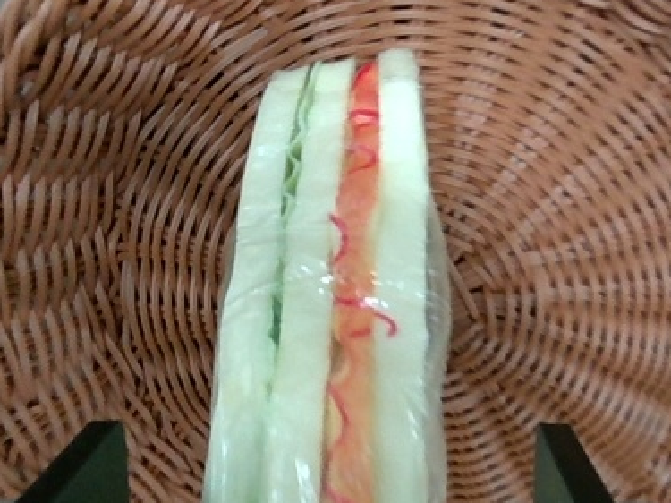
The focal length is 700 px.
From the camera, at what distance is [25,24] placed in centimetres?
19.1

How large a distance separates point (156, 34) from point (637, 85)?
15.3 centimetres

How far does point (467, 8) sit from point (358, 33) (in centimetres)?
3.6

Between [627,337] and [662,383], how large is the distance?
0.075 feet

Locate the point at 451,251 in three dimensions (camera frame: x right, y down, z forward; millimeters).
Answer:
(40, 0, 233)

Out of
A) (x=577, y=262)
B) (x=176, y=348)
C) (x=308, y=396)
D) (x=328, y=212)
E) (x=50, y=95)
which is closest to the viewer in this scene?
(x=308, y=396)

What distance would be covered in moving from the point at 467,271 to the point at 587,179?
5.0 centimetres

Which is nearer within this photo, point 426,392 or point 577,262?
point 426,392

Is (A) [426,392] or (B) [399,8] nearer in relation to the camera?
(A) [426,392]

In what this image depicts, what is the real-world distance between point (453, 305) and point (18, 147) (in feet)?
0.477

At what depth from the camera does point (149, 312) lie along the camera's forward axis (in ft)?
0.841

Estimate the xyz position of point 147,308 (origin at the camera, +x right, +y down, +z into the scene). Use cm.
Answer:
(-6.7, 2.0, 25.5)

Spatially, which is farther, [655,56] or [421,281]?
[655,56]

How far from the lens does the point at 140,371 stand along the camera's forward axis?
261 millimetres

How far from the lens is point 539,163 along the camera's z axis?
0.222m

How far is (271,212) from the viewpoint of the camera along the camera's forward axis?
181mm

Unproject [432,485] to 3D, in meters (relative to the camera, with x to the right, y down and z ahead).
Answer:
(0.022, 0.052, 0.156)

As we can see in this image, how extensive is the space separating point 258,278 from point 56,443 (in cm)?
11.6

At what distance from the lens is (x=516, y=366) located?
0.791 ft

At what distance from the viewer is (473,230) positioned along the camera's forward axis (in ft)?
0.756

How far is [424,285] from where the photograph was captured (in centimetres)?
16.5

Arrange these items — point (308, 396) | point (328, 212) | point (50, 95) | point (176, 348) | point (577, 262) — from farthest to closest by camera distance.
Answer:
point (176, 348), point (577, 262), point (50, 95), point (328, 212), point (308, 396)

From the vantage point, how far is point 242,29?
226mm
